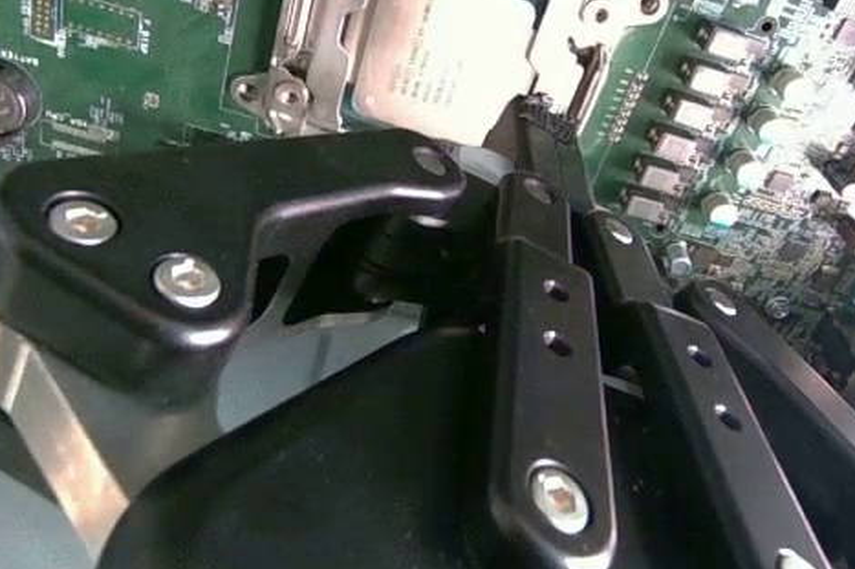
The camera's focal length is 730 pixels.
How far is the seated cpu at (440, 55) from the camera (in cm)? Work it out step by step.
Real span ≈ 4.3 cm
Endpoints: (367, 33), (530, 83)
Span in the image = √((530 − 367)² + (83 − 33)²) = 170 px
Depth = focal length × real span ÷ span in the image = 730 × 4.3 ÷ 170 = 18.5 cm
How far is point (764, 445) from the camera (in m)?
0.081
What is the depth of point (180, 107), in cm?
20.1
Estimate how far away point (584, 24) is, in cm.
18.2
